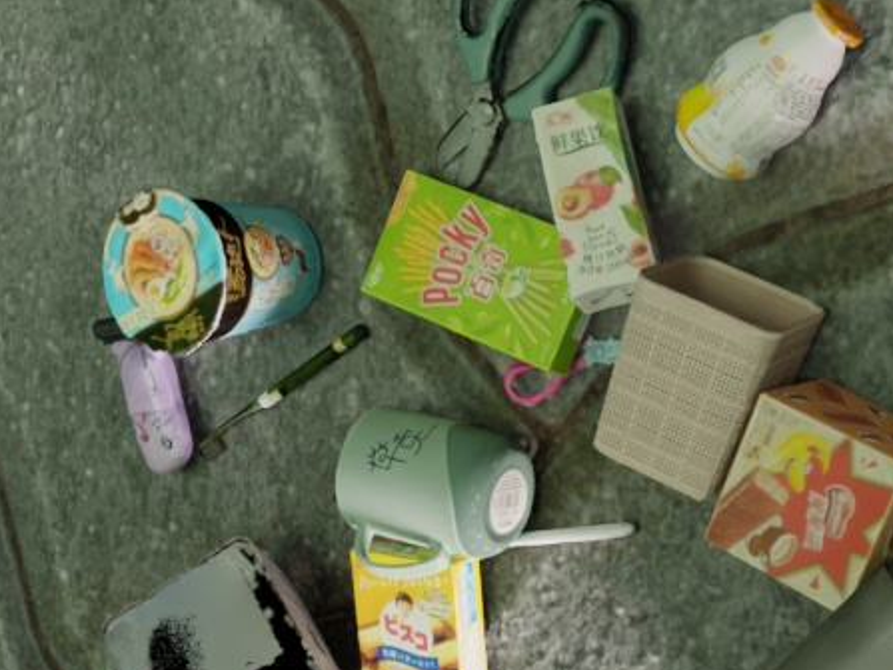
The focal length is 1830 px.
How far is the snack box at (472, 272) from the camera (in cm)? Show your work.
Opposite edges: (378, 238), (585, 319)
Physical size: about 14.0 cm
Size in the image = sqrt((585 - 378)^2 + (319 - 238)^2) = 222 px
Distance = focal length * physical size / size in the image = 1830 * 14.0 / 222 = 115.4 cm
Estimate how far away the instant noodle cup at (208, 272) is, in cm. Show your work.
Opposite edges: (101, 268), (323, 268)
Physical size: about 15.0 cm
Size in the image = 323 - 101 = 222 px
Distance = focal length * physical size / size in the image = 1830 * 15.0 / 222 = 123.6 cm
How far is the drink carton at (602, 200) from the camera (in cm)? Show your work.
Opposite edges: (571, 97), (621, 306)
Physical size: about 12.7 cm
Size in the image = sqrt((621 - 571)^2 + (306 - 97)^2) = 215 px
Distance = focal length * physical size / size in the image = 1830 * 12.7 / 215 = 108.1 cm
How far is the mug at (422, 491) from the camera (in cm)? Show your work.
Opposite edges: (333, 483), (535, 483)
Physical size: about 12.9 cm
Size in the image = 535 - 333 = 202 px
Distance = focal length * physical size / size in the image = 1830 * 12.9 / 202 = 116.9 cm
